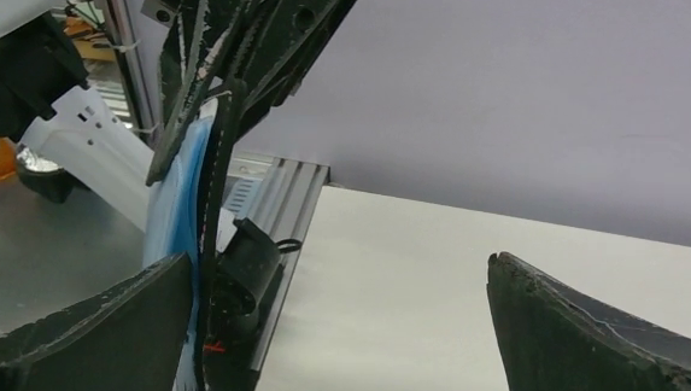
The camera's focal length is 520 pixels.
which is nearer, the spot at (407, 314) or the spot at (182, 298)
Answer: spot at (182, 298)
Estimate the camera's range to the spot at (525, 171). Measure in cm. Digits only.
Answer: 76.0
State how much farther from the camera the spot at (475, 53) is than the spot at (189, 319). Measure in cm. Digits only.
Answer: 51.7
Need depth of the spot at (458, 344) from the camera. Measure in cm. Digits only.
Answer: 60.7
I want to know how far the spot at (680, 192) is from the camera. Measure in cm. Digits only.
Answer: 72.5
